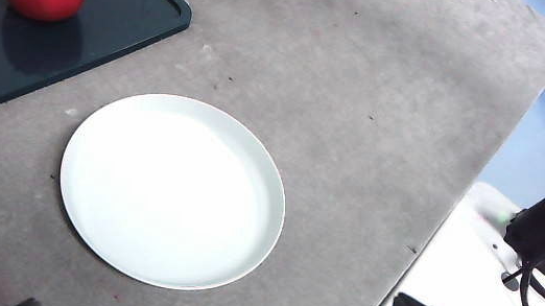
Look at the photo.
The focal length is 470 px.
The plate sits 40.4 cm from the camera.
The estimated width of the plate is 18.7 cm.
